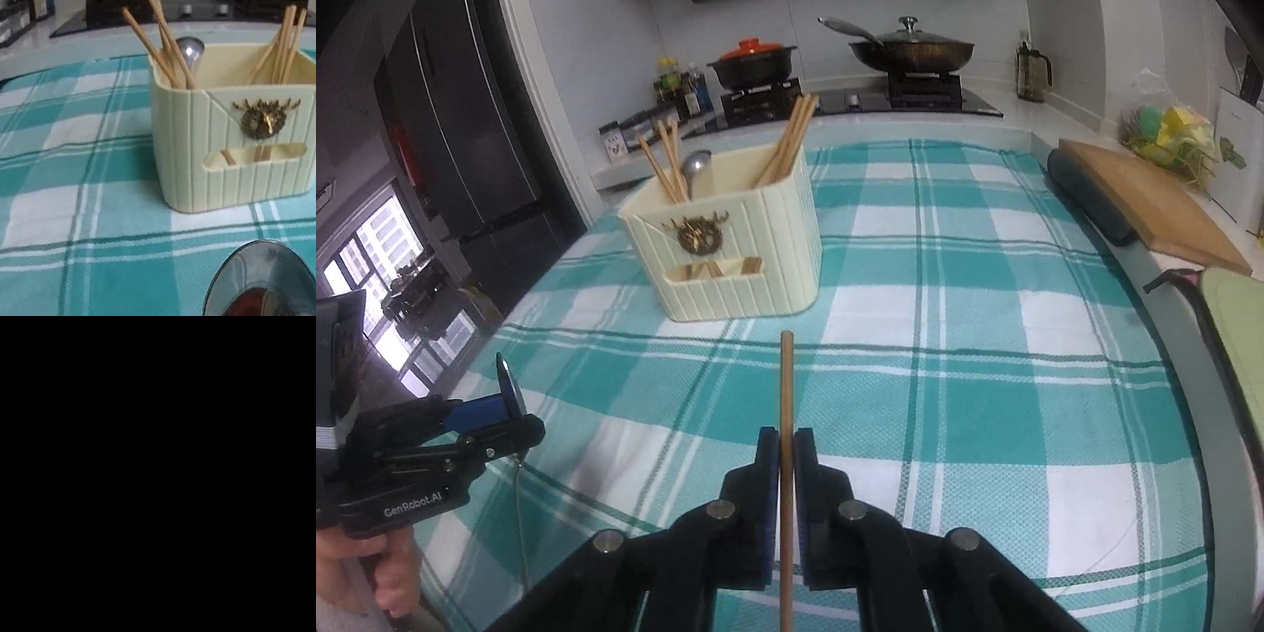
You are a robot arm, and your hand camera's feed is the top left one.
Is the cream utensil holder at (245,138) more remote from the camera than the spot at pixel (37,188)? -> No.
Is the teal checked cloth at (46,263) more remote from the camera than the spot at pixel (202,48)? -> No.
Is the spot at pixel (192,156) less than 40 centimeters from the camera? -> Yes.
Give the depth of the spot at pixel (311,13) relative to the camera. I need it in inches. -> 35 inches.
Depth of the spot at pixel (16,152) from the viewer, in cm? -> 44 centimeters.
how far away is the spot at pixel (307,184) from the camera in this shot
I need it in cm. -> 31 centimeters.
